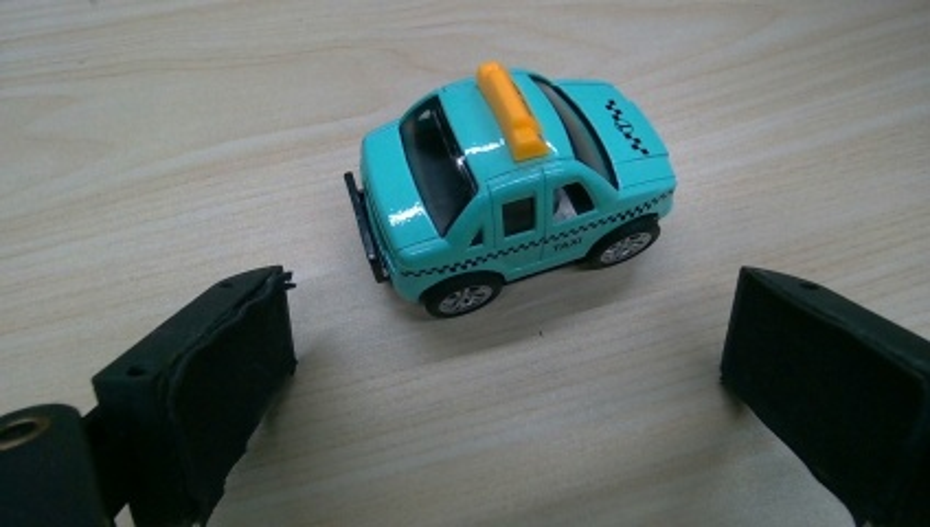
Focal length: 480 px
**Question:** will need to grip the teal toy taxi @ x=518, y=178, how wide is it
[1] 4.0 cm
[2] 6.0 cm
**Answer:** [1] 4.0 cm

